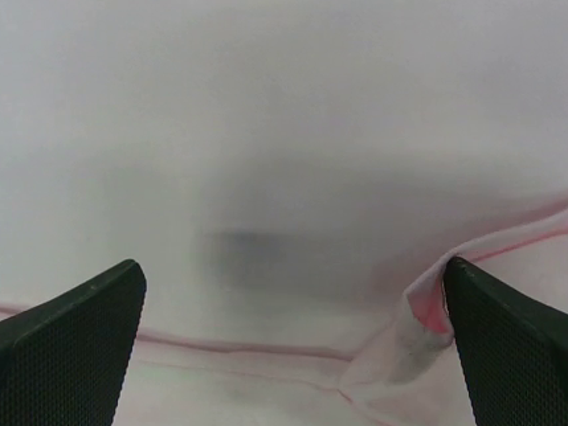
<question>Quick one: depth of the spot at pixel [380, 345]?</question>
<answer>17.4 cm</answer>
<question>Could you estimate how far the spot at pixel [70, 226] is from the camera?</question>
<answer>19.2 cm</answer>
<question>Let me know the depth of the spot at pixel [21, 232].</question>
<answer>19.7 cm</answer>
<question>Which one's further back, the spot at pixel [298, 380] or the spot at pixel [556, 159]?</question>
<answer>the spot at pixel [298, 380]</answer>
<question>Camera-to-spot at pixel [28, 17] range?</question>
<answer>17.6 cm</answer>
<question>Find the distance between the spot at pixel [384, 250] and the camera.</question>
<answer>16.6 cm</answer>
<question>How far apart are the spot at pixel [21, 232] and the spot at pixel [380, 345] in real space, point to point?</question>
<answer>13.7 cm</answer>
